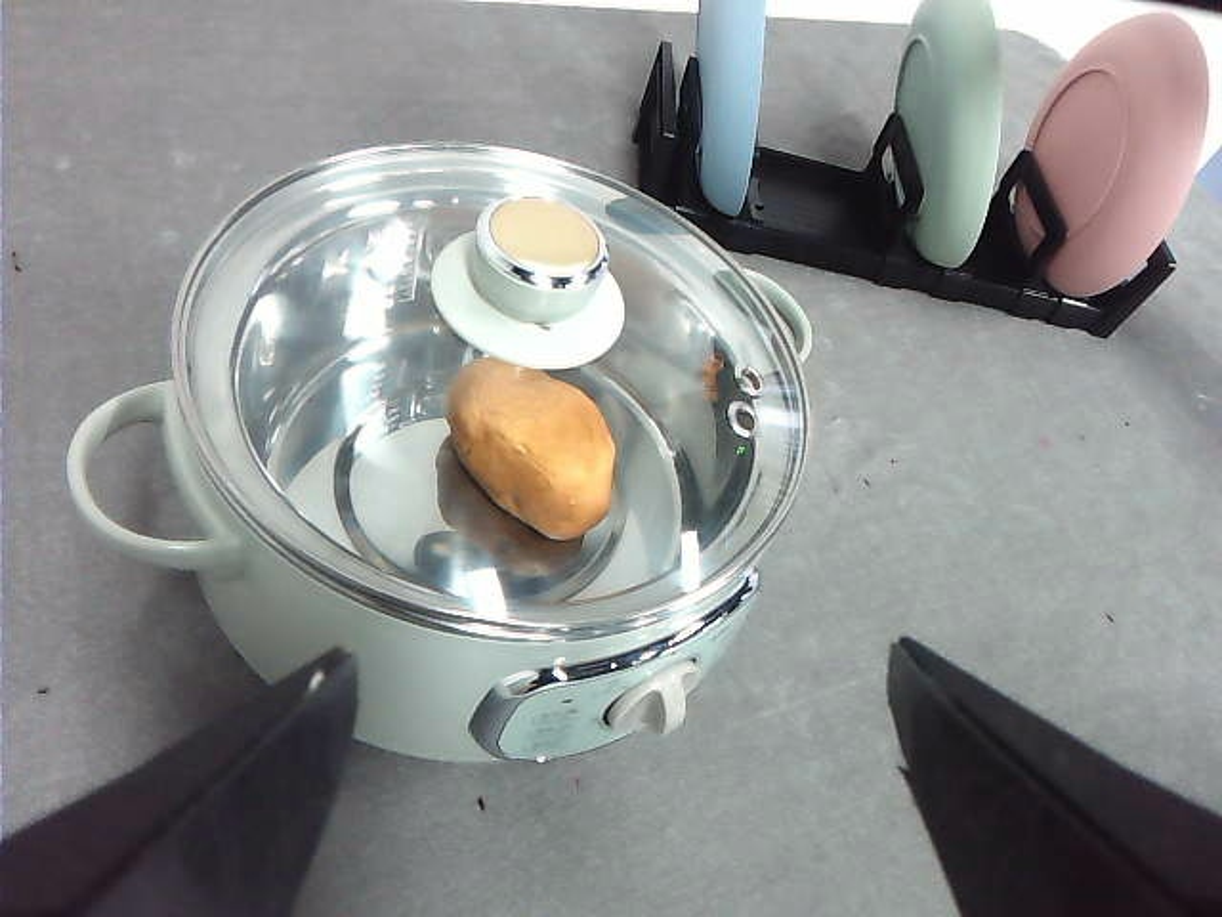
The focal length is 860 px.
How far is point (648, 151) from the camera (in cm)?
63.6
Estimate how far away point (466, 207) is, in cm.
39.9
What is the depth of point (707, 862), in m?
0.380
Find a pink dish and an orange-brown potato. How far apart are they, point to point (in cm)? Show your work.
Pink dish: at (1117, 153), depth ≈ 58.4 cm
Orange-brown potato: at (535, 446), depth ≈ 36.3 cm
Difference in the image plane ≈ 41.6 cm
Depth difference = 58.4 − 36.3 = 22.1 cm
Distance = √(difference in the image plane² + depth difference²) = √(41.6² + 22.1²) = 47.1 cm
